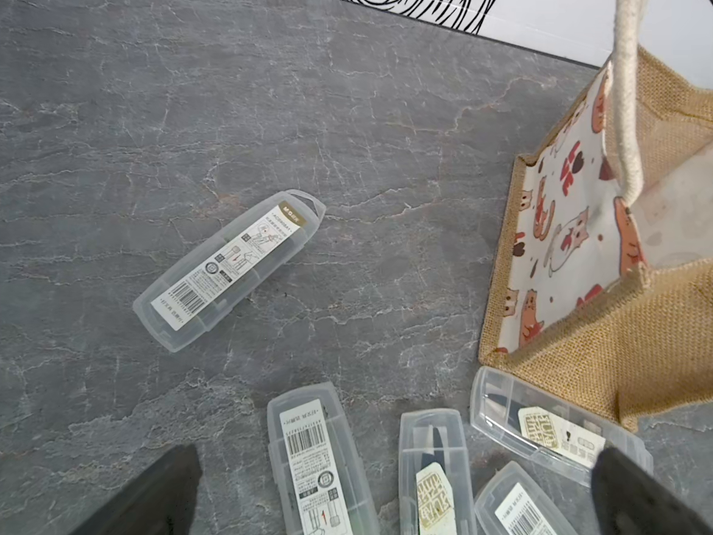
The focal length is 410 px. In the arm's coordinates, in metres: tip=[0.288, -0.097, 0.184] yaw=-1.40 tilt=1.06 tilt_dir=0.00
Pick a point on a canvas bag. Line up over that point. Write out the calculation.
Canvas bag: at (664, 299)
Going straight down, the gripper lands at: (314, 487)
Gap right in the picture ~ 0.192 m
Gap up in the picture ~ 0.090 m
Picture right, in the arm's axes = (cos(yaw), sin(yaw)) = (cos(-1.40), sin(-1.40)) = (0.170, -0.985)
Picture up, in the arm's axes = (-sin(yaw), cos(yaw)) = (0.985, 0.170)
Move = gap right * picture right + gap up * picture up = 0.192 * (0.170, -0.985) + 0.090 * (0.985, 0.170) = (0.121, -0.174) m
Target = tip + move = (0.288, -0.097) + (0.121, -0.174) = (0.409, -0.271) m
Length of the move = sqrt(0.121**2 + (-0.174)**2) = 0.212 m
Lined up to begin with (within 0.02 m)? 0.212 >= 0.02, so no
